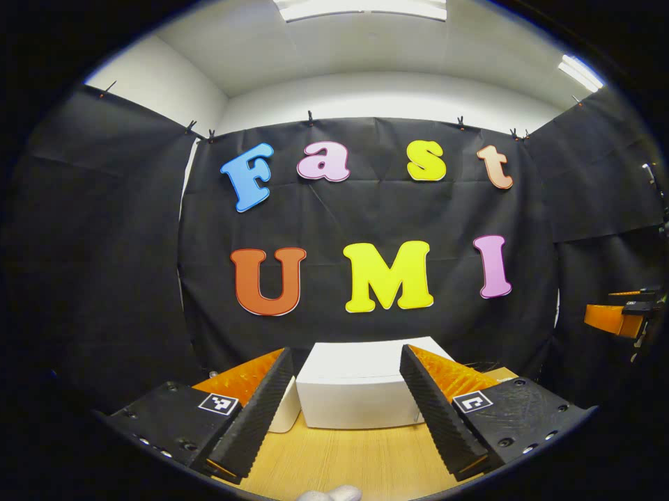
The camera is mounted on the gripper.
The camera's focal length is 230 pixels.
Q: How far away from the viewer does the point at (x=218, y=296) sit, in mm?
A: Depth: 771 mm.
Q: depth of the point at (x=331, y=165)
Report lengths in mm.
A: The camera is 858 mm from the point at (x=331, y=165).
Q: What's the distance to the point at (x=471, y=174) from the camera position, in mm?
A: Maybe 810 mm.
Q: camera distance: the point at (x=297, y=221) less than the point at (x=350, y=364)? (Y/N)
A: N.
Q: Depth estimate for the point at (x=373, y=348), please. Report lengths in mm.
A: Close to 601 mm.
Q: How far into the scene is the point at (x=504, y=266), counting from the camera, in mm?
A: The camera is 744 mm from the point at (x=504, y=266).
